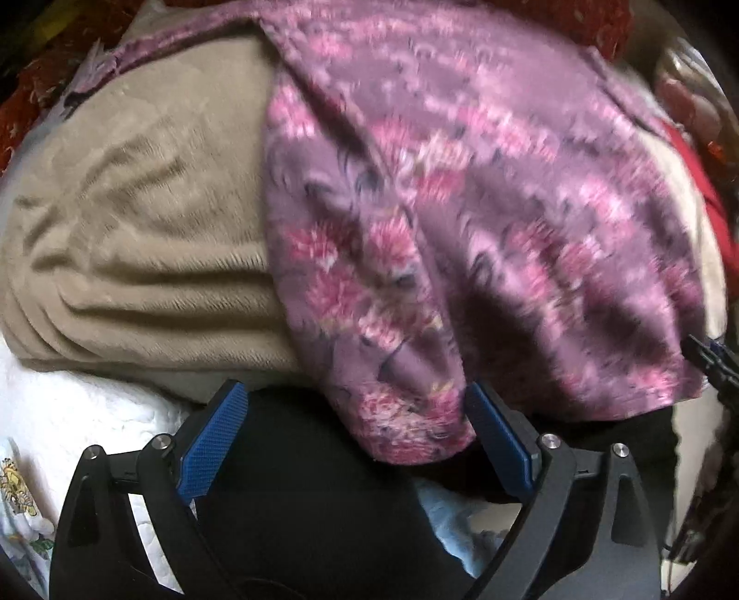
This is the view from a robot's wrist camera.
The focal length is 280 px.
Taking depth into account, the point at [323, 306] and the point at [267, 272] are 30 millimeters apart.
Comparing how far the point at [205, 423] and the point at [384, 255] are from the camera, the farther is the point at [384, 255].
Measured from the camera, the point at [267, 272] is 121 millimeters away.
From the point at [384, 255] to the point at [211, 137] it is 120 millimeters.
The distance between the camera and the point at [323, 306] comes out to 117 millimeters.
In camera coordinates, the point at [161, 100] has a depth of 134 millimeters.
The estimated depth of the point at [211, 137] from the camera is 124 millimeters.
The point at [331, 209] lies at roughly 112 millimeters from the camera.
